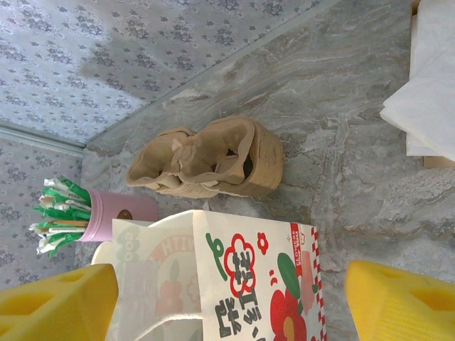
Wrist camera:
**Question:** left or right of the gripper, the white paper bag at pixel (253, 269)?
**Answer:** right

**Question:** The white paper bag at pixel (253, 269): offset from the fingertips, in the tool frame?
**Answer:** Right by 2.2 centimeters, down by 11.5 centimeters, forward by 11.8 centimeters

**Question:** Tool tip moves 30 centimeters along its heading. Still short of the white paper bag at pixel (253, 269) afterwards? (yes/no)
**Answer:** No

